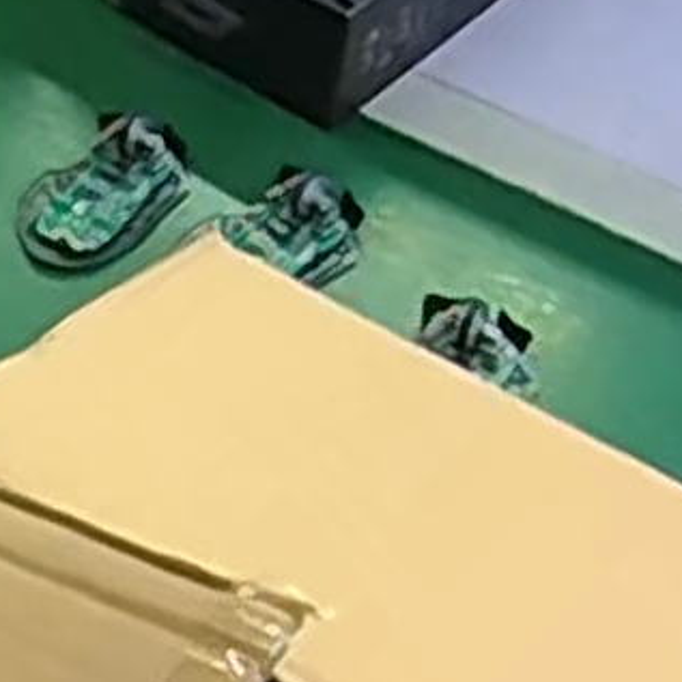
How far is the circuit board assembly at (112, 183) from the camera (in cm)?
97.2
